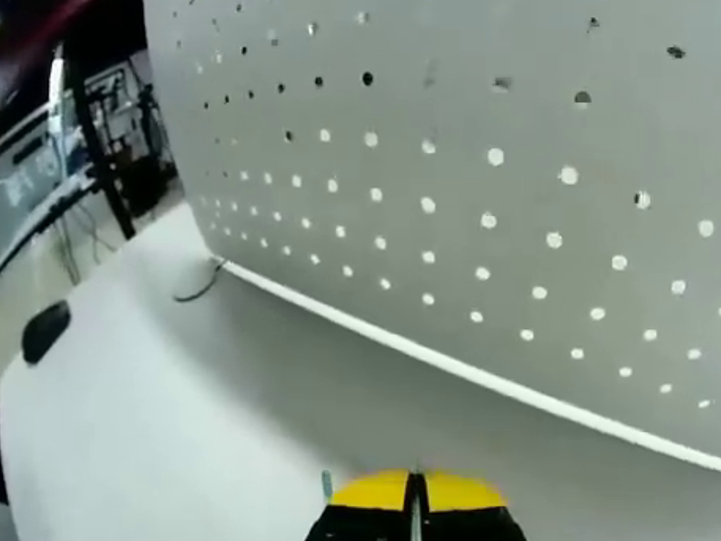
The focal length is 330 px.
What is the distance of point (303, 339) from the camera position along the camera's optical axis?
0.729 feet

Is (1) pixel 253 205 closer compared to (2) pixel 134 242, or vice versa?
(1) pixel 253 205

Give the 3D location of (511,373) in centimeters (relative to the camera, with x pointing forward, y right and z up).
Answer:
(15.7, 7.9, -5.3)

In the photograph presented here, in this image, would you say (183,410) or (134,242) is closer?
(183,410)

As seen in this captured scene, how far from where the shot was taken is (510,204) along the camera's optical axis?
11.0 cm

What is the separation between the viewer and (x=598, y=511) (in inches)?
3.89

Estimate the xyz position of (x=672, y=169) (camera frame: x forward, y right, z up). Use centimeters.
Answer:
(6.3, 8.9, 3.5)

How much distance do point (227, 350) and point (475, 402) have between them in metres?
0.171

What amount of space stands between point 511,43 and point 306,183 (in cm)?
12.0

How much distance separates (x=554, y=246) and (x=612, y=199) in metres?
0.030

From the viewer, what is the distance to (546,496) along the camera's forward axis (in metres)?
0.115

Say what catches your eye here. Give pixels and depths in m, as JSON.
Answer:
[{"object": "white perforated mounting plate", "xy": [567, 163], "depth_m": 0.088}, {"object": "white worktop", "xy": [190, 462], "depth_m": 0.158}]

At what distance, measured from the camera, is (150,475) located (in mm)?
151

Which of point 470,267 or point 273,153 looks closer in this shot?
point 470,267

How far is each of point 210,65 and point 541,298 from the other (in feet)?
0.723

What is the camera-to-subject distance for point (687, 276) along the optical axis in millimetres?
73

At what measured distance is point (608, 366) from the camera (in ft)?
0.377

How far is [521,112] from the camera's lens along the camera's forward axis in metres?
0.089
